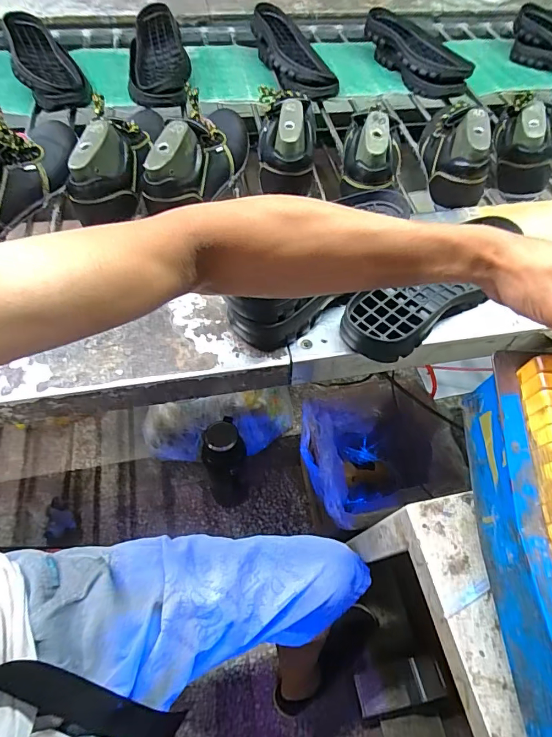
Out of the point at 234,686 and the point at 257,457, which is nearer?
the point at 234,686

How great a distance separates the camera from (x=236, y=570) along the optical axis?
0.53 m

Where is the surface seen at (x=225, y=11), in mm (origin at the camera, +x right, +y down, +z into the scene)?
(-123, -886, 1072)

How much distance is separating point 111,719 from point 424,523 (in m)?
0.35

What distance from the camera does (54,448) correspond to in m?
1.16

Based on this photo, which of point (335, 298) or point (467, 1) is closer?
point (335, 298)

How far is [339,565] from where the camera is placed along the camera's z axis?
574 mm

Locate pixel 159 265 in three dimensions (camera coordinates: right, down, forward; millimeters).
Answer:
(-79, -70, 295)

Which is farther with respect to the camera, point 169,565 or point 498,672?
point 169,565

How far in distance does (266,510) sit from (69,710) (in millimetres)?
718

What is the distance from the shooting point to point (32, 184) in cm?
64.4

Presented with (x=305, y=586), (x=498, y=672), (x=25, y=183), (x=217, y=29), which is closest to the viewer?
(x=498, y=672)

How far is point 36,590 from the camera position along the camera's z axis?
0.46 m

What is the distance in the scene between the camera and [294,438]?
1.18 metres

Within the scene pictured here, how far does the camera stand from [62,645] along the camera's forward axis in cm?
43.8

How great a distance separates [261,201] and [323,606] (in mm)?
492

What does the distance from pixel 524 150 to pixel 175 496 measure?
102.6 cm

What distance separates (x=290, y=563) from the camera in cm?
55.7

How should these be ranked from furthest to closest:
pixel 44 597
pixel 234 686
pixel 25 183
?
pixel 234 686 → pixel 25 183 → pixel 44 597

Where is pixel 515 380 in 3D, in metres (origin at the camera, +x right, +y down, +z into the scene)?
(0.195, 0.010, 0.343)

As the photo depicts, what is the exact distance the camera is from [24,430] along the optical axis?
3.827 feet

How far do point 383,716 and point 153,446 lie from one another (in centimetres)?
73.8

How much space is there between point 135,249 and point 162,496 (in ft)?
3.06
